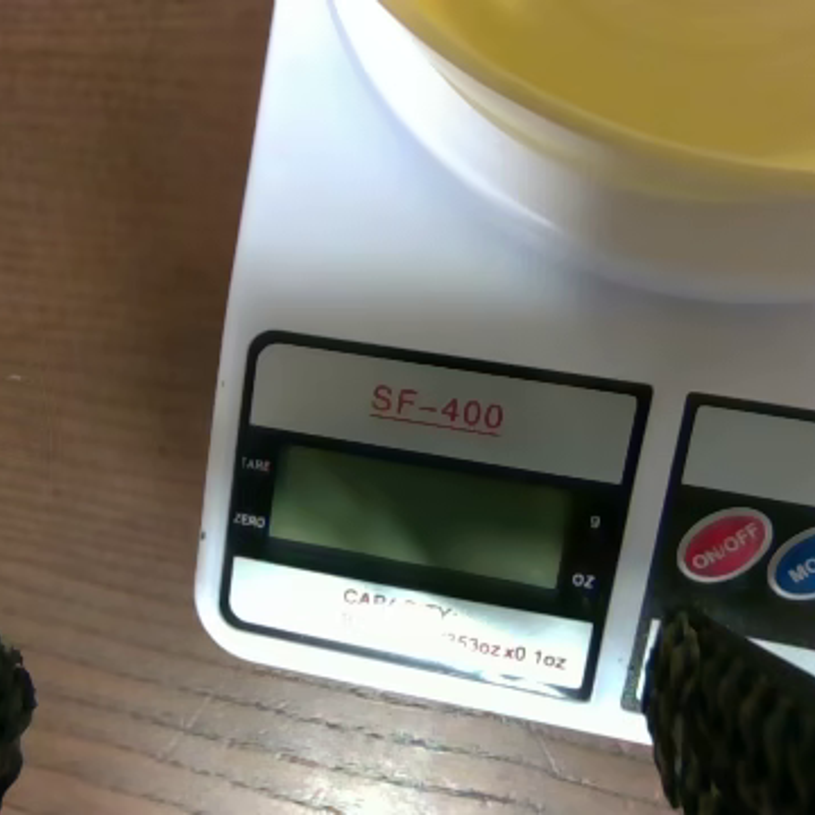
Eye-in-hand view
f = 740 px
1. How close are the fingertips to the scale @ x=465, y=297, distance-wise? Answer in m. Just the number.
0.064
